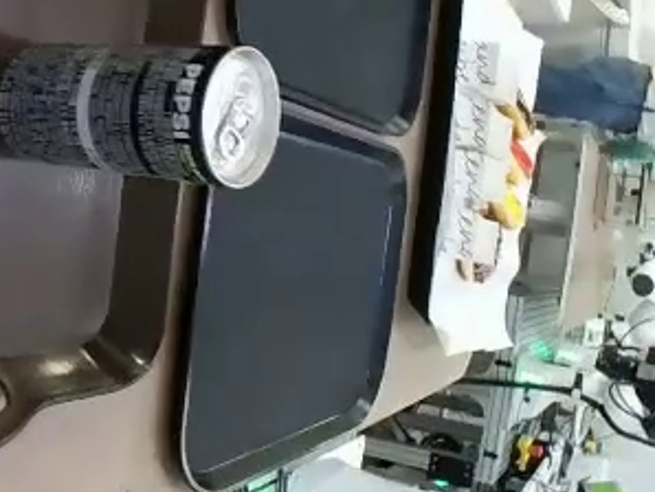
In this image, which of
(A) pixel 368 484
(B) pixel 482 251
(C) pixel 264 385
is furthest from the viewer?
(A) pixel 368 484

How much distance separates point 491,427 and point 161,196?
2.166 m

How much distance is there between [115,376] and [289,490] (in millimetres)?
643

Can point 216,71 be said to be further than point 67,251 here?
No

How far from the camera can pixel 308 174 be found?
59.9cm

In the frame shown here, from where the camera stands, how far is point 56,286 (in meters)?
0.370

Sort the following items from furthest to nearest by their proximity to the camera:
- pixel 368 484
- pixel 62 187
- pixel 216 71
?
pixel 368 484, pixel 62 187, pixel 216 71

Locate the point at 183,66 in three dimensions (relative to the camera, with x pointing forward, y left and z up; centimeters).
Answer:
(26.8, 5.0, 6.2)

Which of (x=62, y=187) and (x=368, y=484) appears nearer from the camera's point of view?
(x=62, y=187)

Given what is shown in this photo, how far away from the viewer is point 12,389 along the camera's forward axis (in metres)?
0.332

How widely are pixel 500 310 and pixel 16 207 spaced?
86.9 centimetres

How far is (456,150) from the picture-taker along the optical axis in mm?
794

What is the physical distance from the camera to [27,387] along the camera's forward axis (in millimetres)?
341

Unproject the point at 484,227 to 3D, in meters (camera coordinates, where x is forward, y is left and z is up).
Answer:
(0.919, -0.184, 0.022)

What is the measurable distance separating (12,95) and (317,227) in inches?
13.38

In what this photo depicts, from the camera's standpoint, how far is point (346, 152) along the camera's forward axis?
2.144 ft

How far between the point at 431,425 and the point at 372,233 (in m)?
1.958

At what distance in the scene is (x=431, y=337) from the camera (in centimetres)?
94.0

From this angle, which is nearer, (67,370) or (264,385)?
(67,370)

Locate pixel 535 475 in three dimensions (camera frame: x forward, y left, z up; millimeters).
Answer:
(2447, -672, -743)

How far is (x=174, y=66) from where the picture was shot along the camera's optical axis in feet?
0.883

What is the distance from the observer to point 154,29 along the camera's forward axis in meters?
0.404

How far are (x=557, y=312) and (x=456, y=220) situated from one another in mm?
1599
